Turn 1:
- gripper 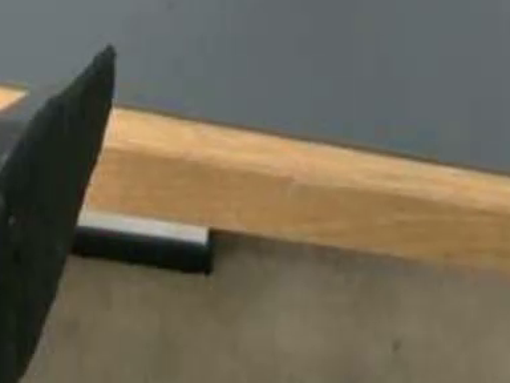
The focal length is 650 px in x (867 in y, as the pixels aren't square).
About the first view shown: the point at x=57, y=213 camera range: 0.110 m
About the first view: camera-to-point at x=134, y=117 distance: 0.218 m
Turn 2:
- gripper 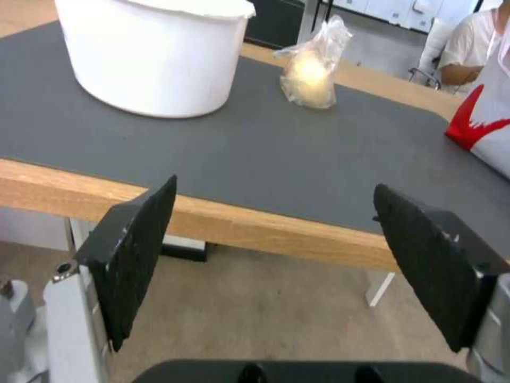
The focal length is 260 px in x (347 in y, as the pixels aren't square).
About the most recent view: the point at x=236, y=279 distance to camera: 1.125 m
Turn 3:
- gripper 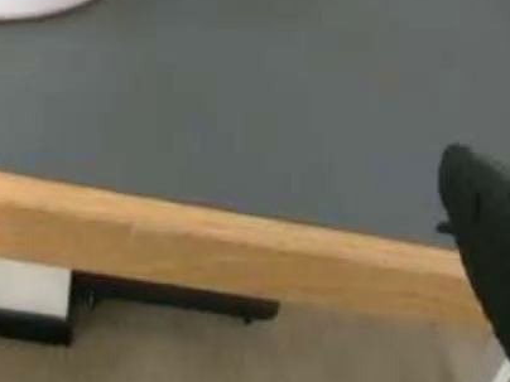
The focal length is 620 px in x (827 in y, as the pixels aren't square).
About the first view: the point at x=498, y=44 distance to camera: 0.280 m
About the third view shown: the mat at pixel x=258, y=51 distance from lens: 0.372 m
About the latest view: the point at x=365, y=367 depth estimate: 1.353 m
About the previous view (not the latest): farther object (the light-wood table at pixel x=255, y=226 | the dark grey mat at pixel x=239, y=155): the dark grey mat
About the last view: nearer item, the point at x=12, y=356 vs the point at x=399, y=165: the point at x=399, y=165
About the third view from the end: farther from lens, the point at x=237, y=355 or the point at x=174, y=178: the point at x=237, y=355
